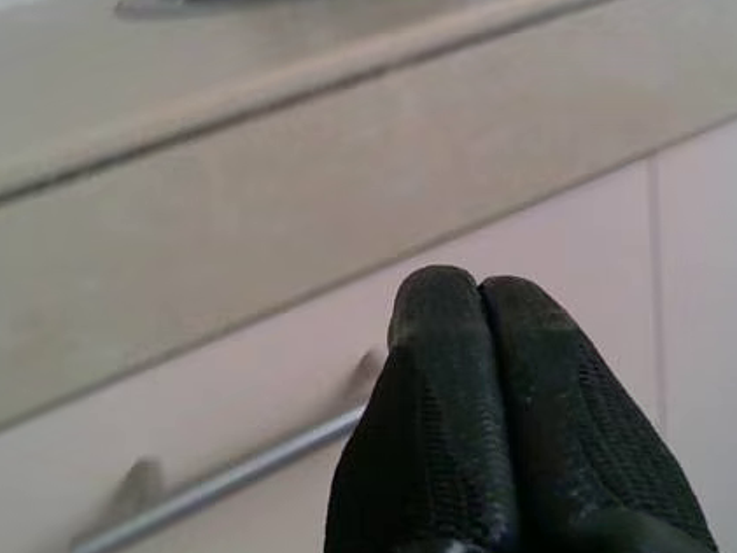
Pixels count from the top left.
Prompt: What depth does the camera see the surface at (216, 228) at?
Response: About 24.5 cm

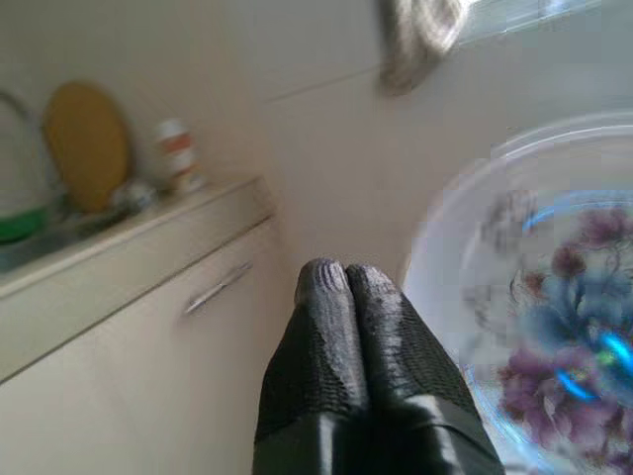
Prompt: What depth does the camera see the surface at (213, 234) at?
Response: About 66.5 cm

